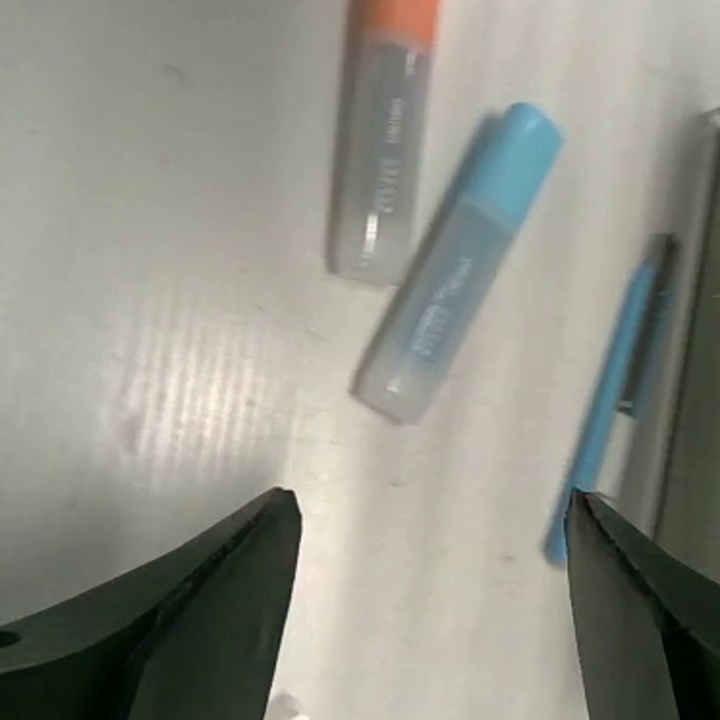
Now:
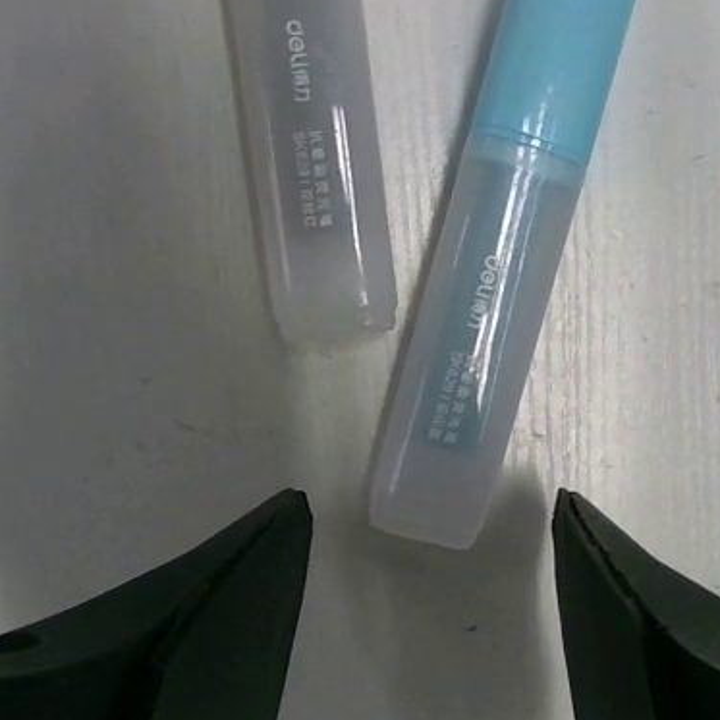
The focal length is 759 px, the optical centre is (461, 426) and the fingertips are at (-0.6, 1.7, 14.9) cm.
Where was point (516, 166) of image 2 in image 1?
[484, 217]
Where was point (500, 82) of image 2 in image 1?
[488, 172]
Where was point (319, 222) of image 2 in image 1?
[384, 210]
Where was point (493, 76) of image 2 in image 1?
[482, 168]
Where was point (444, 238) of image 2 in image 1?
[440, 245]
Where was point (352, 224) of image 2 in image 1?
[400, 218]
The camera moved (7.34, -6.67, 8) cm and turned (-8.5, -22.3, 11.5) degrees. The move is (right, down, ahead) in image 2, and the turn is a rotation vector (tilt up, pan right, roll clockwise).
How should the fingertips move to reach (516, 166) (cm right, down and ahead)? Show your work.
Match in image 1: (484, 217)
Lens distortion: small
With the camera's turn undone = (484, 217) rotated by (8.5, 22.3, -11.5) degrees = (745, 32)
Parallax in x = 745 - 516 = 229 px
Pixels from centre = 745 - 461 = 284 px
Depth = (focal length × move right - pixels from centre × move ahead) / parallax = (759 × 7.34 - 284 × 8) / 229 = (5571.06 - 2272) / 229 = 3299.06 / 229 = 14.4 cm
Right of the camera = (x - centre x) × depth / focal length = (516 - 461) × 14.4 / 759 = 1.0 cm
Down from the camera = (y - centre y) × depth / focal length = (166 - 426) × 14.4 / 759 = -4.9 cm
From the fingertips = (right, down, depth) - fingertips = (1.0, -4.9, 14.4) - (-0.6, 1.7, 14.9) = (1.6, -6.6, -0.5) cm
If I closed now, would that point be between the fingertips? no
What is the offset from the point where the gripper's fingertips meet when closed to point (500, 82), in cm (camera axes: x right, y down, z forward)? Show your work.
Match in image 1: (488, 172)
Lens distortion: small
With the camera's turn undone = (488, 172) rotated by (8.5, 22.3, -11.5) degrees = (740, -23)
Parallax in x = 740 - 500 = 240 px
Pixels from centre = 740 - 461 = 279 px
Depth = (focal length × move right - pixels from centre × move ahead) / parallax = (759 × 7.34 - 279 × 8) / 240 = (5571.06 - 2232) / 240 = 3339.06 / 240 = 13.9 cm
Right of the camera = (x - centre x) × depth / focal length = (500 - 461) × 13.9 / 759 = 0.7 cm
Down from the camera = (y - centre y) × depth / focal length = (82 - 426) × 13.9 / 759 = -6.3 cm
From the fingertips = (right, down, depth) - fingertips = (0.7, -6.3, 13.9) - (-0.6, 1.7, 14.9) = (1.3, -8.0, -1.0) cm
If I closed now, would that point be between the fingertips? no
